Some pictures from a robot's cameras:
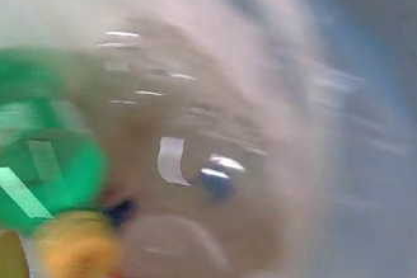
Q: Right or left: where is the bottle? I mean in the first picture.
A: left
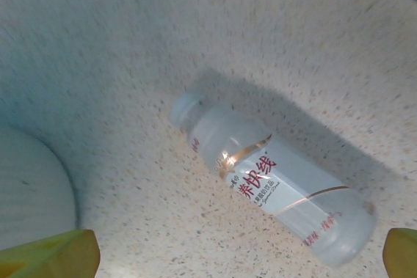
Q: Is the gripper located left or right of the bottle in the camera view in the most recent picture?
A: left
